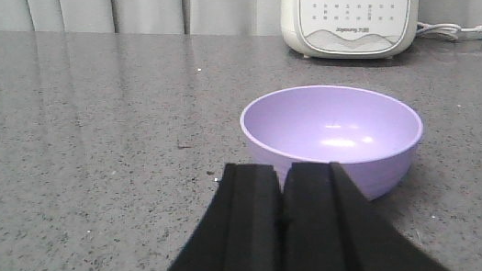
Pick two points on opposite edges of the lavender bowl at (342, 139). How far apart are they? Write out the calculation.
True span ~ 12.4 cm
Edges: (240, 122), (413, 152)
Span in the image = sqrt((413 - 240)**2 + (152 - 122)**2) = 176 px
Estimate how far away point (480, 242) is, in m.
0.301
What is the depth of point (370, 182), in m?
0.291
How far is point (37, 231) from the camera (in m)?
0.315
